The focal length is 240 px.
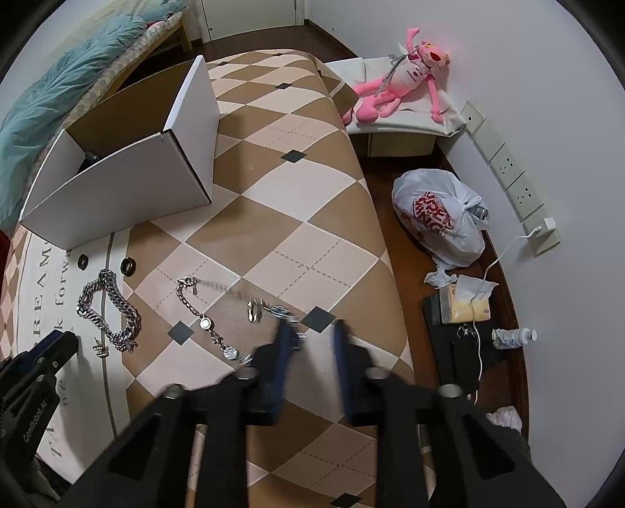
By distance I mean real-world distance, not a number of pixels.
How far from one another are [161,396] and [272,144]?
0.184 m

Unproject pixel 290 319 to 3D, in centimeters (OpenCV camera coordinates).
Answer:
(-1.1, 2.9, 13.2)

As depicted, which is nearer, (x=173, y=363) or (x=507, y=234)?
(x=173, y=363)

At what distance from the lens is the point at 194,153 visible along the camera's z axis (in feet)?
0.410

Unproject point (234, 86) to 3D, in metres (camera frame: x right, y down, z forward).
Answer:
(-0.090, -0.212, 0.215)

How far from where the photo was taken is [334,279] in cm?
13.9

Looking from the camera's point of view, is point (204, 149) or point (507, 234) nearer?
point (204, 149)

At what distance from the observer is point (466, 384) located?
47.0 cm

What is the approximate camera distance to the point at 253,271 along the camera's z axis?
141 mm

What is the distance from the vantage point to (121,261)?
143 mm

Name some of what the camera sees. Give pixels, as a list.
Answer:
- thin charm bracelet [207, 322]

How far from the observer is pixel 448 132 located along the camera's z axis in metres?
0.549

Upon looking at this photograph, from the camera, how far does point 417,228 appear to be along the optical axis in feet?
1.763

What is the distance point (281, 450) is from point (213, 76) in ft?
1.306

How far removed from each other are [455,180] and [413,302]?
1.119ft

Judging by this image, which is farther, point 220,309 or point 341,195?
point 341,195

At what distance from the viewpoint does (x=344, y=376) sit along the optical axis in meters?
0.083

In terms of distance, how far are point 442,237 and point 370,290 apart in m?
0.456
